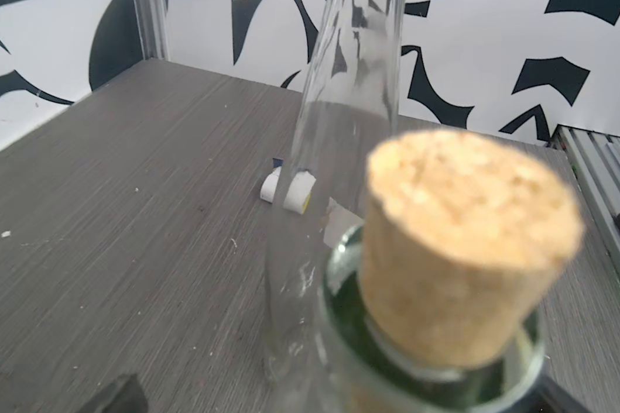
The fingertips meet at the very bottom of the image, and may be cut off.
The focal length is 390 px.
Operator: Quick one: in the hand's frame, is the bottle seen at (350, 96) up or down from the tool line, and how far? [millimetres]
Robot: 42 mm up
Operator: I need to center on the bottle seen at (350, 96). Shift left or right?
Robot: right
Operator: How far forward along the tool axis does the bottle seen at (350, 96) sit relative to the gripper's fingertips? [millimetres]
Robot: 98 mm
